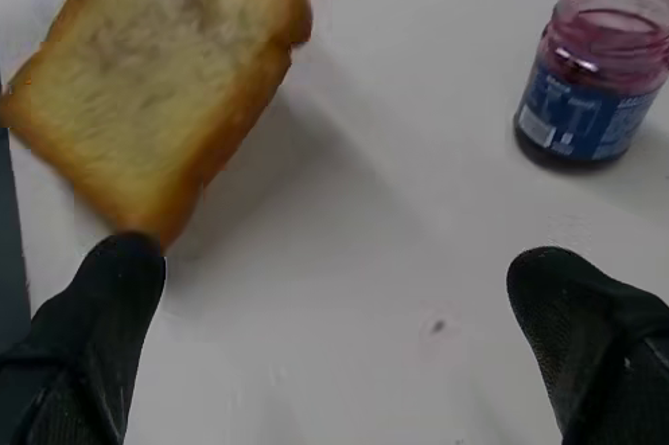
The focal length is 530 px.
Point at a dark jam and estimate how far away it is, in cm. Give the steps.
Pixel: (617, 30)
Edge pixels: (538, 48), (655, 93)
Apparent span = √((655 - 538)² + (93 - 48)²) = 125 px
Actual span ≈ 5.2 cm
Distance from the camera = focal length × actual span / apparent span = 530 × 5.2 / 125 = 22.0 cm
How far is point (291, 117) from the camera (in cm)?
30.3
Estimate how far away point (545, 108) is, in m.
0.246
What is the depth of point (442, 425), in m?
0.197
